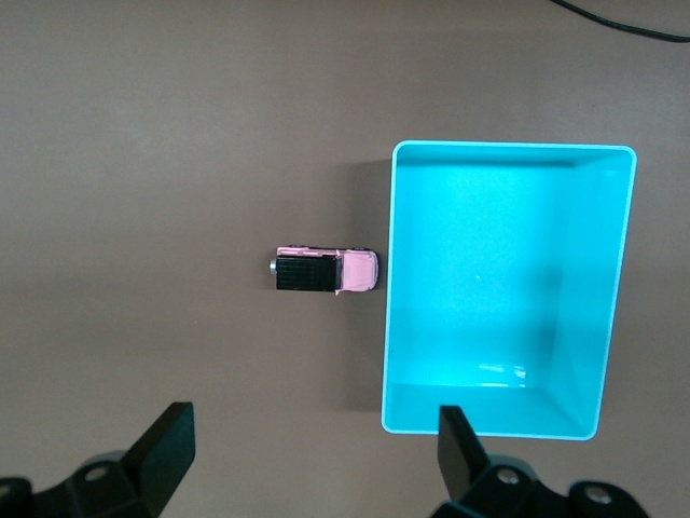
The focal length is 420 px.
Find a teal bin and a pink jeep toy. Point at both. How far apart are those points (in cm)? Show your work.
Teal bin: at (509, 231), depth ≈ 48.3 cm
Pink jeep toy: at (305, 269), depth ≈ 47.4 cm
Offset across the image ≈ 23.9 cm
Depth offset = 48.3 − 47.4 = 0.9 cm
Distance = √(offset across the image² + depth offset²) = √(23.9² + 0.9²) = 23.9 cm
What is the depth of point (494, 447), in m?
0.536
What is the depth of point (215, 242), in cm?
49.7
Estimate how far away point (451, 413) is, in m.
0.138
